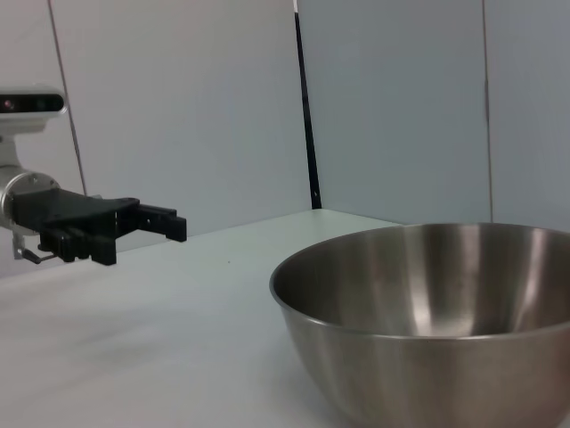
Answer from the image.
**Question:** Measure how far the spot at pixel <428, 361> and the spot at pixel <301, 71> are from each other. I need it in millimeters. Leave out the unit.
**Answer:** 865

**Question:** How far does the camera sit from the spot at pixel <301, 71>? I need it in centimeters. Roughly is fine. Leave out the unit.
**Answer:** 105

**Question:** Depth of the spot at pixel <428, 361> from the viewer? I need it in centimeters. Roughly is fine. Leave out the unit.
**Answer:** 27

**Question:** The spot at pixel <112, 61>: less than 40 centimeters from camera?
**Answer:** No

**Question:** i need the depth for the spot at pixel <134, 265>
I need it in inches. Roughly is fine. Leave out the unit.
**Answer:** 33

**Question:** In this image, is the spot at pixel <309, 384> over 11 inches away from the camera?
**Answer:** Yes

